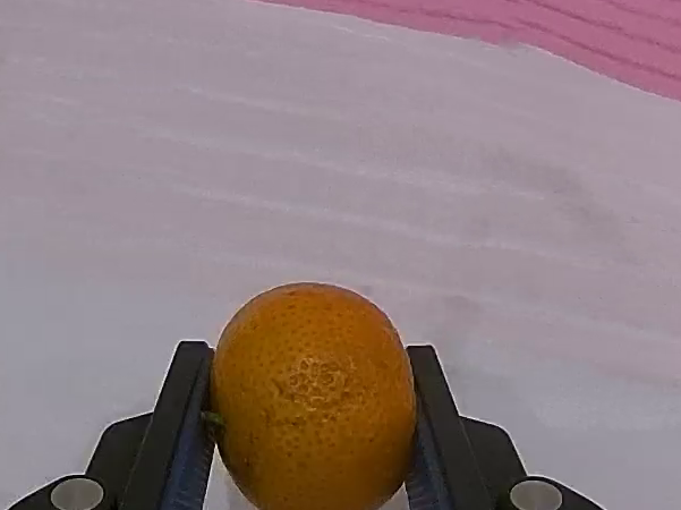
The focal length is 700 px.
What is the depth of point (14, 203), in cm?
22.5
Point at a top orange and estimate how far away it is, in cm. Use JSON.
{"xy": [308, 368], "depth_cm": 9.3}
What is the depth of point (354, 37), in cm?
26.9
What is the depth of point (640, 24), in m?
0.272
